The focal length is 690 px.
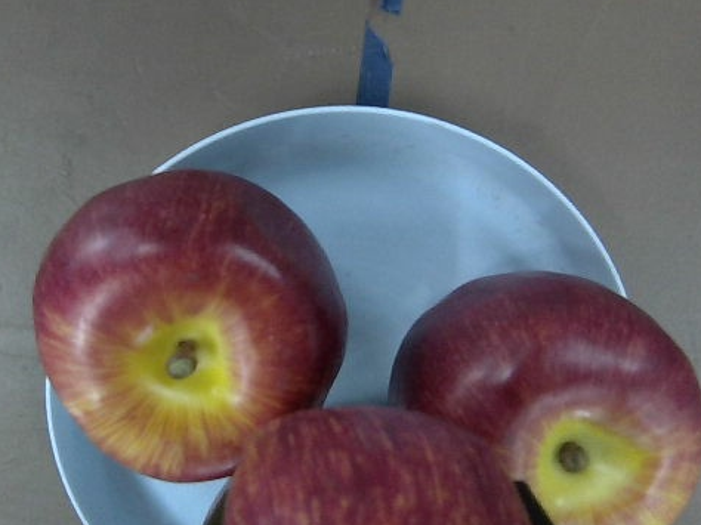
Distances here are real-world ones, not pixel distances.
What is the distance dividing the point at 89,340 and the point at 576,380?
0.111 meters

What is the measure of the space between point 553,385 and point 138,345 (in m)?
0.095

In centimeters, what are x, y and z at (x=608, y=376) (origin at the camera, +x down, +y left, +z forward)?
(2.6, -5.9, 16.1)

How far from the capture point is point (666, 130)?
0.719ft

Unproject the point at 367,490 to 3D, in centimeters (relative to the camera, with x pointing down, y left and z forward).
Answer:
(3.8, -0.3, 11.4)

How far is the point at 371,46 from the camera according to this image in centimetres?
20.8

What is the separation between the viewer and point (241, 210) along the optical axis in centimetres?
15.9

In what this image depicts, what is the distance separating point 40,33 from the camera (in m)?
0.202

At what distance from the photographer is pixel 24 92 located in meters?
0.206

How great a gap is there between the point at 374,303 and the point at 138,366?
91 mm

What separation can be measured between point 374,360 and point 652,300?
3.69 inches

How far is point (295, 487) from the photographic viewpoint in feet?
0.382

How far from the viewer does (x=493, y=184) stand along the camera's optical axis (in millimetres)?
208

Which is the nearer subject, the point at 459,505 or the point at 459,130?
the point at 459,505

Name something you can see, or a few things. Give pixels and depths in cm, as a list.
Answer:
- apple (377, 522): 11.0 cm
- darker apples (188, 321): 15.2 cm
- plate (437, 212): 21.5 cm

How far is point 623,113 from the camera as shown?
217mm

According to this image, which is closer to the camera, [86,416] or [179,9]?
[86,416]

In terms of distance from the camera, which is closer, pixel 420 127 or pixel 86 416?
pixel 86 416
